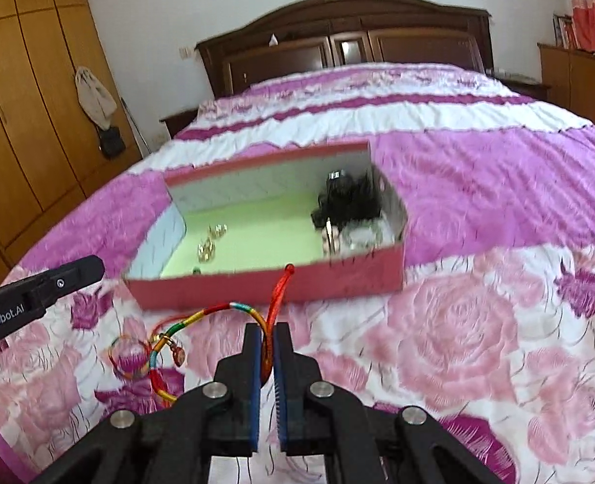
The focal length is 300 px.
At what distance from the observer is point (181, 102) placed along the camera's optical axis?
208.5 cm

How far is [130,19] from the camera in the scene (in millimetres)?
1627

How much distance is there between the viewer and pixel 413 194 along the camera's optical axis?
14.26 inches

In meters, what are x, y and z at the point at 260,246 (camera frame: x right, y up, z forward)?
(-0.043, -0.005, 0.346)

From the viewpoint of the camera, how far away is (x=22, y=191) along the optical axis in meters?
1.257

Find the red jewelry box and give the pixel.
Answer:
[264,289]

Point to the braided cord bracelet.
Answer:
(184,332)

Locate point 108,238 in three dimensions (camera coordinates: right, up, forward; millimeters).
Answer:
(-316, 9, 433)

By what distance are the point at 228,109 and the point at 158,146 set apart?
4.417 ft

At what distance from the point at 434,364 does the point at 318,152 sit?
0.838ft

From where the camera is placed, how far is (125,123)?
7.004 feet

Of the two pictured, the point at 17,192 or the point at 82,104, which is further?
the point at 82,104

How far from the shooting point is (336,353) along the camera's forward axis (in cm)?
21.4

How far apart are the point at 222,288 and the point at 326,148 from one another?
197mm

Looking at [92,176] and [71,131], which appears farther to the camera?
[92,176]

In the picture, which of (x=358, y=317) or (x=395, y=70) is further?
(x=395, y=70)

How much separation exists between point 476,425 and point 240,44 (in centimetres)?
223.3

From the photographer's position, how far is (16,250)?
47.92 inches

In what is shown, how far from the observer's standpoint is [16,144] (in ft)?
3.854
